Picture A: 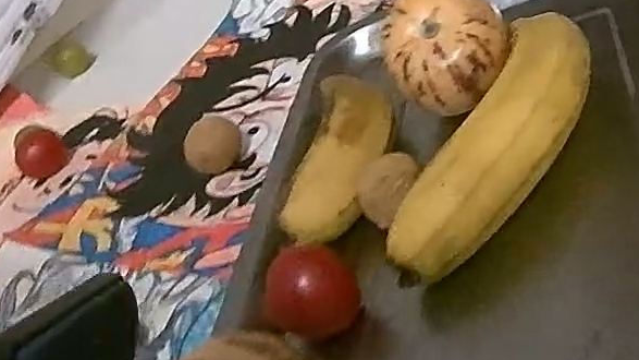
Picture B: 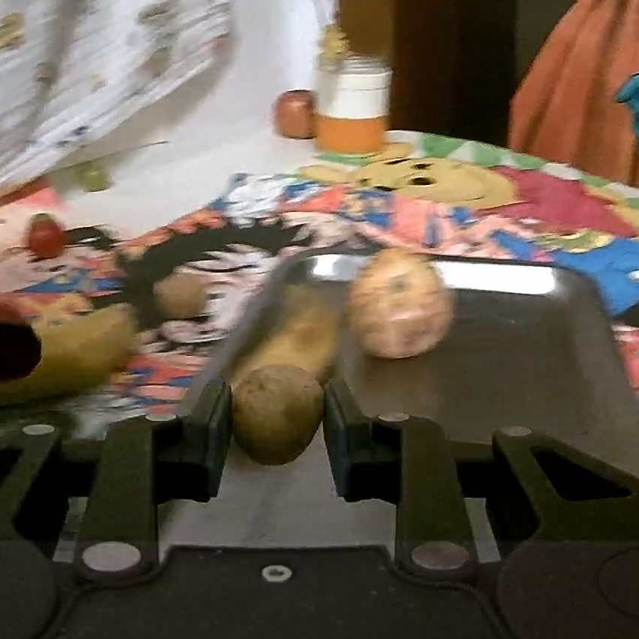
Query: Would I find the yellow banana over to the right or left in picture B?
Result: left
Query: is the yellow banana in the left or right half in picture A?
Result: right
